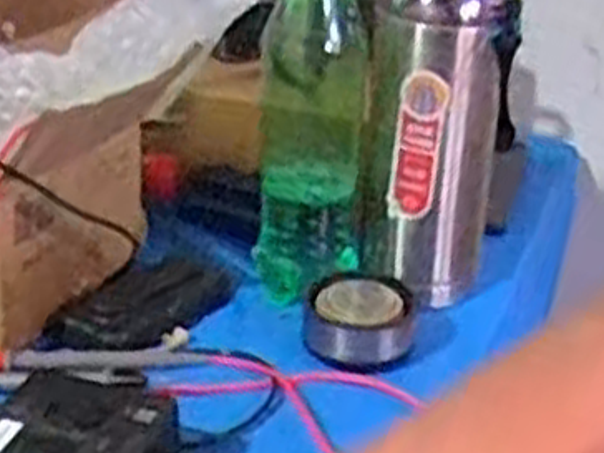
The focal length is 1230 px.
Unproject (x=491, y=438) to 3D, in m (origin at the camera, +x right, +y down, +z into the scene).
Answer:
(0.039, 0.044, 0.250)

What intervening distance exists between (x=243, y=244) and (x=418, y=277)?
0.143m

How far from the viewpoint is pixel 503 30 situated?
704 millimetres

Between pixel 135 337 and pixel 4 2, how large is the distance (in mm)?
351

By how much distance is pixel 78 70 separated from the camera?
787mm

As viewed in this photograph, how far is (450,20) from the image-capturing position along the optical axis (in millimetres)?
705

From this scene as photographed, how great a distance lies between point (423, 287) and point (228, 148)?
165 millimetres

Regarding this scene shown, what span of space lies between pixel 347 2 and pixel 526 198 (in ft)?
0.953

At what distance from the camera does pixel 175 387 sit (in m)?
0.669

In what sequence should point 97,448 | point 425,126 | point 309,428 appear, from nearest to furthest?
point 97,448 < point 309,428 < point 425,126

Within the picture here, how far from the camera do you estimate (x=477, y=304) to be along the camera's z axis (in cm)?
78.5

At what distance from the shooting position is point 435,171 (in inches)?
28.95

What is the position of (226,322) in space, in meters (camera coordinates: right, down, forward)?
(-0.045, 0.058, 0.741)

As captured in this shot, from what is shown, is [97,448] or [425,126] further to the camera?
[425,126]

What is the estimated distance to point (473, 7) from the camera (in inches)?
27.40

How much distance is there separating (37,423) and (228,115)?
1.066 feet

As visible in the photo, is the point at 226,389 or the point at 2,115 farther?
the point at 2,115

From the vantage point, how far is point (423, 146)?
0.723 m

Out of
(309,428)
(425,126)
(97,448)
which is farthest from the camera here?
(425,126)

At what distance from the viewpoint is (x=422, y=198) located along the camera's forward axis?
74.1 cm

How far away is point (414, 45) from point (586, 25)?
48.1 cm

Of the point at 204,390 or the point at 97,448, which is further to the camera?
the point at 204,390

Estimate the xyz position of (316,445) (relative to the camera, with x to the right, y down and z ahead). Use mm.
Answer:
(7, 114, 632)
